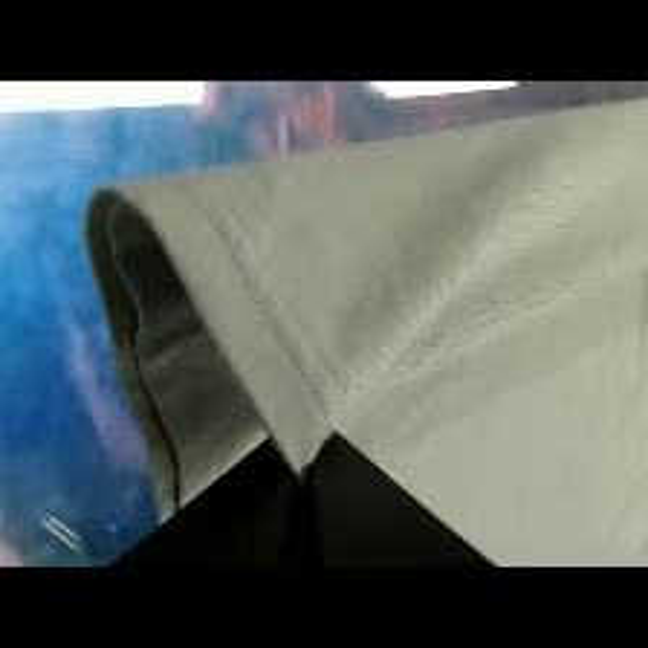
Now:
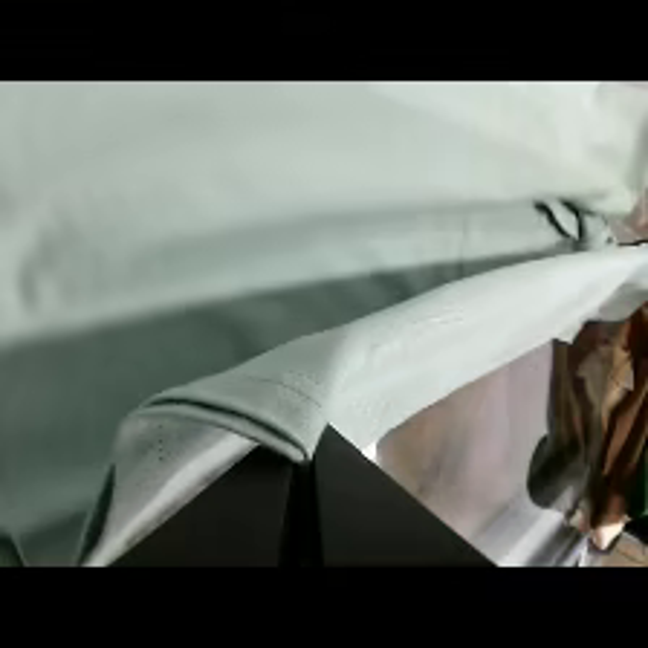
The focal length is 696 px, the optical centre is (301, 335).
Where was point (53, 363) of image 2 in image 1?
out of view
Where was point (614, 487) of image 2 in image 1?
out of view
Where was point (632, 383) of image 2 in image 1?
out of view
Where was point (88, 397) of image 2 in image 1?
out of view
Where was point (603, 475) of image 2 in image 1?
out of view
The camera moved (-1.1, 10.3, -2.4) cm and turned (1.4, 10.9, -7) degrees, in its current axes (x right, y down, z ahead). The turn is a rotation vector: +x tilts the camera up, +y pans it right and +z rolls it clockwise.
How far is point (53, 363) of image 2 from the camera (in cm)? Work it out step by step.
Match in image 1: out of view, so can't triangulate
Depth ~ 23.6 cm
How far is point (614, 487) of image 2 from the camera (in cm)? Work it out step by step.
Match in image 1: out of view, so can't triangulate
Depth ~ 91.7 cm
